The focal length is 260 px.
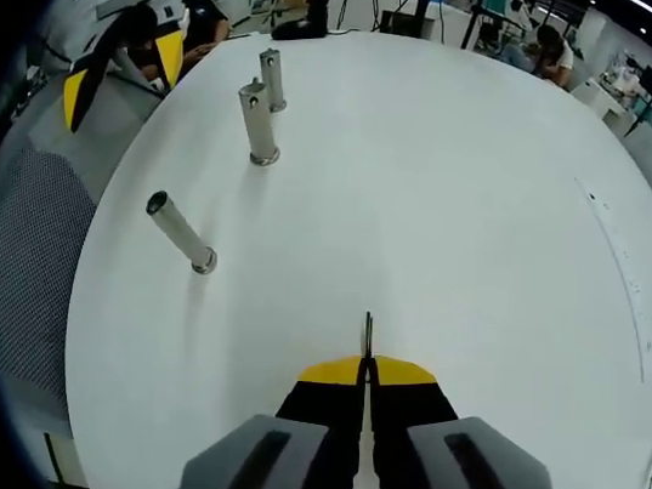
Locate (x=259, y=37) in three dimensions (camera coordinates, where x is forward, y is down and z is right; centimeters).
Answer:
(41.0, -44.9, -16.3)

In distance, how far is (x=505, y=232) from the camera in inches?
6.59

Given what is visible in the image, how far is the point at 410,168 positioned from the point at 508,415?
0.658 feet

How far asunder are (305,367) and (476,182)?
19.8cm

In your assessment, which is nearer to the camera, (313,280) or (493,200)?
(313,280)

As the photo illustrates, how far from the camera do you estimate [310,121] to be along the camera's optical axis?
22.7 centimetres

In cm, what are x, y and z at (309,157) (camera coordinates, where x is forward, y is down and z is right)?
(20.2, -7.1, -1.5)

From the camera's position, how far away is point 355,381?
0.084 metres

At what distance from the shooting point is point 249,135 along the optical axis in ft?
0.569

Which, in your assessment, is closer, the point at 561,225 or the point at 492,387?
the point at 492,387

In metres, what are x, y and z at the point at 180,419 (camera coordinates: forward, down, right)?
(0.107, 0.101, -0.090)

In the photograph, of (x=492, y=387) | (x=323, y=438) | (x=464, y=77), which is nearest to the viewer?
(x=323, y=438)

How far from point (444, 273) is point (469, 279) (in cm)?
1.8

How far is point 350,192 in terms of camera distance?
0.183m

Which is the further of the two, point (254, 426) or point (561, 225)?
point (561, 225)

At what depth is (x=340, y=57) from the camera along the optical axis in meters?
0.323

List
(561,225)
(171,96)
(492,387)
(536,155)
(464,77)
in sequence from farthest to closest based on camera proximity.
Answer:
(464,77) > (171,96) > (536,155) > (561,225) > (492,387)

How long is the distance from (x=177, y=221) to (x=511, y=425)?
8.86 inches

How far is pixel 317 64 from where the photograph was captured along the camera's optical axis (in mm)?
305

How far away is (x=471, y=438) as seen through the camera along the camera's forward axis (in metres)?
0.043

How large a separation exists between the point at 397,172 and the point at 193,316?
0.591 ft

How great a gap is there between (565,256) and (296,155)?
25.7cm

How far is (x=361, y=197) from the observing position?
0.595 ft
